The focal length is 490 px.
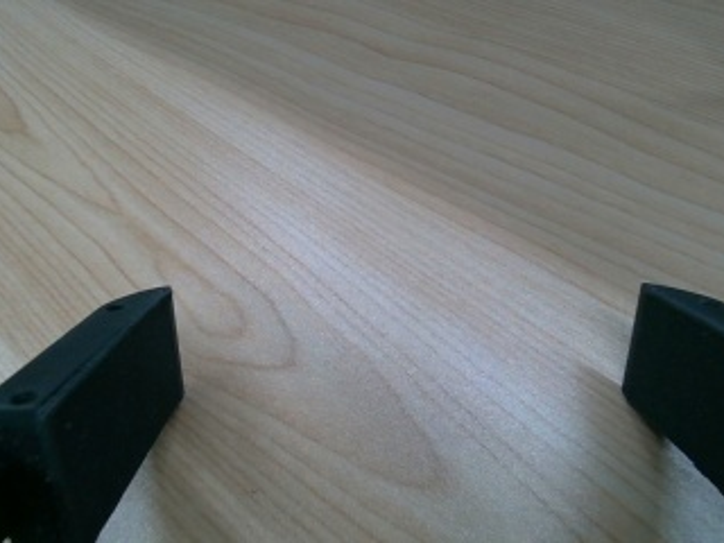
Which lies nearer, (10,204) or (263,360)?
(263,360)

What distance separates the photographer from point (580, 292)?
0.375 feet

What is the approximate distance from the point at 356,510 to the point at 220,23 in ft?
0.597

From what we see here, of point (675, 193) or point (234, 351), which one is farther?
point (675, 193)

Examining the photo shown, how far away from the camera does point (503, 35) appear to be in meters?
0.186

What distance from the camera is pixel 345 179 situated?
0.136m

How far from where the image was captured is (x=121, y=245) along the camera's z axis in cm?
12.1

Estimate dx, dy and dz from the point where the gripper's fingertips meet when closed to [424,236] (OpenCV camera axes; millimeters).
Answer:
(8, -15, 11)

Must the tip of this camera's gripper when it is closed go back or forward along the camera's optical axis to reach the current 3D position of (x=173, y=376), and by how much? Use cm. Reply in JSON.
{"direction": "back", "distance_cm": 3.0}

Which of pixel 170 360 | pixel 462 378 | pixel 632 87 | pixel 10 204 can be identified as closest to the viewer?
pixel 170 360

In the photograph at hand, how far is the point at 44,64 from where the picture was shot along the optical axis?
17.1 centimetres

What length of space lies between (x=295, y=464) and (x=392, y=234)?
0.060 meters

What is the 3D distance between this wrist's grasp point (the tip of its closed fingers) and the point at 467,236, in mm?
27

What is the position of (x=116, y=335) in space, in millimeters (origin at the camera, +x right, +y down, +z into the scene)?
(-34, 9, 66)

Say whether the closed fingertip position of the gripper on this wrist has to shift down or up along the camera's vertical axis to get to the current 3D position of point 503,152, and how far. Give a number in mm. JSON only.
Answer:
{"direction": "up", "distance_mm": 41}

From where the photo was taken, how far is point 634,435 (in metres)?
0.094

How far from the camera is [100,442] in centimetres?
6.1

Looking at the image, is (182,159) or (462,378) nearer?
(462,378)

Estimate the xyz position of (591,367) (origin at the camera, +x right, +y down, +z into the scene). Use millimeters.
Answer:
(48, 20, 103)

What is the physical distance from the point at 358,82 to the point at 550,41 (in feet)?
0.253

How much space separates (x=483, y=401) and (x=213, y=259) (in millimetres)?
70

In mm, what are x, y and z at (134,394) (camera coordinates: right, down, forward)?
(-32, 17, 69)

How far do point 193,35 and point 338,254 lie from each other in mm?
122

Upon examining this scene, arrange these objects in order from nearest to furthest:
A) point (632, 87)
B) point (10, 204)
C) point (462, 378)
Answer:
point (462, 378) → point (10, 204) → point (632, 87)

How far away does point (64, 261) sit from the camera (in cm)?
11.8

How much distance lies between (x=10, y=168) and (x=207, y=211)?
2.43 inches

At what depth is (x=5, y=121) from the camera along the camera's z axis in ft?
0.495
